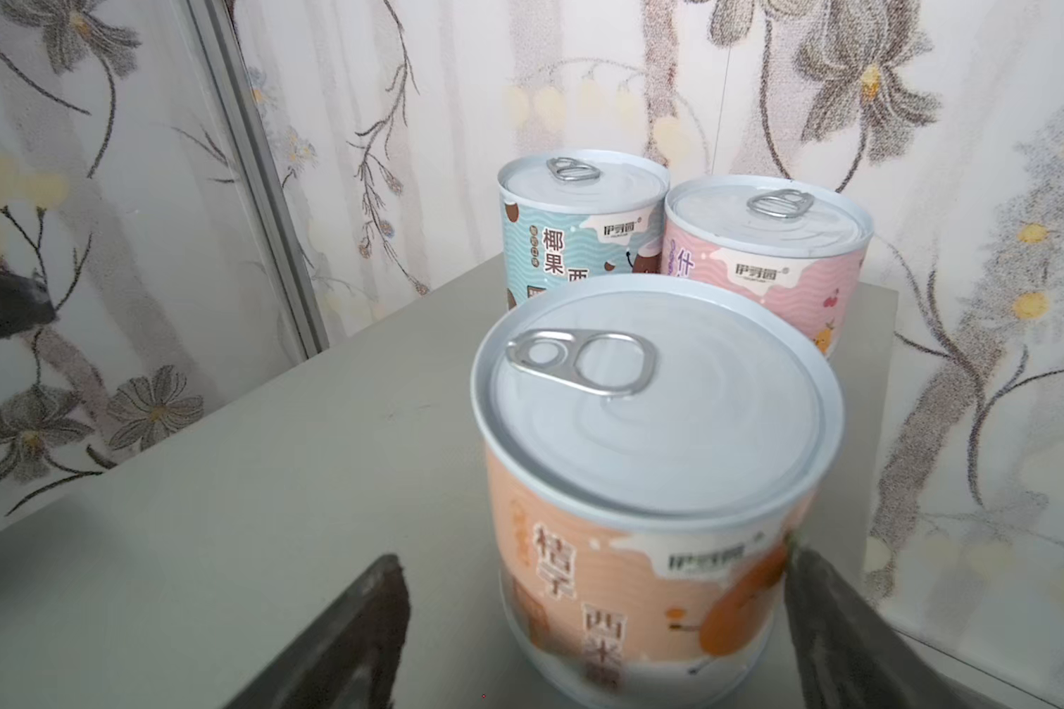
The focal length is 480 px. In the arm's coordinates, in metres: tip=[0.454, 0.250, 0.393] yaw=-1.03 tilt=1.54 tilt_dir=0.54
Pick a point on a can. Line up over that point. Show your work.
Can: at (658, 407)
Spot straight below the gripper: (589, 582)
Gap right in the picture ≈ 0.014 m
Gap up in the picture ≈ 0.016 m
Picture right, in the arm's axes = (cos(yaw), sin(yaw)) = (cos(-1.03), sin(-1.03)) = (0.515, -0.857)
Picture up, in the arm's axes = (-sin(yaw), cos(yaw)) = (0.857, 0.515)
Move = gap right × picture right + gap up × picture up = 0.014 × (0.515, -0.857) + 0.016 × (0.857, 0.515) = (0.021, -0.004) m
Target = tip + move = (0.454, 0.250) + (0.021, -0.004) = (0.475, 0.246) m
Distance to move = √(0.021² + (-0.004)²) = 0.021 m
Lined up before the move (within 0.02 m)? 0.021 ≥ 0.02, so no
